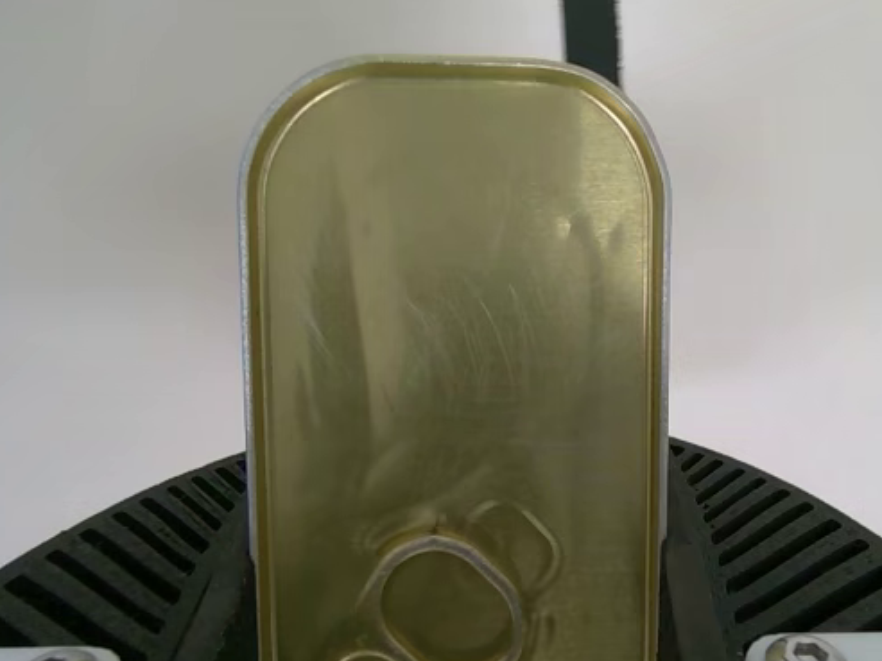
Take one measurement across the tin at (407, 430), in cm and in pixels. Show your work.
Real size ≈ 5.3 cm
Endpoints: (249, 433), (666, 427)
Apparent size = √((666 - 249)² + (433 - 427)²) = 417 px
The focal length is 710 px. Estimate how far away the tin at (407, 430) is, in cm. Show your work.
Distance from the camera = focal length × real size / apparent size = 710 × 5.3 / 417 = 9.0 cm
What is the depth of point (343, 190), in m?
0.09
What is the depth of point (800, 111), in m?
0.24
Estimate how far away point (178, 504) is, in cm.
9.4
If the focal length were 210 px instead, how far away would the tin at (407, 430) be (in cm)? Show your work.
Distance from the camera = focal length × real size / apparent size = 210 × 5.3 / 417 = 2.7 cm
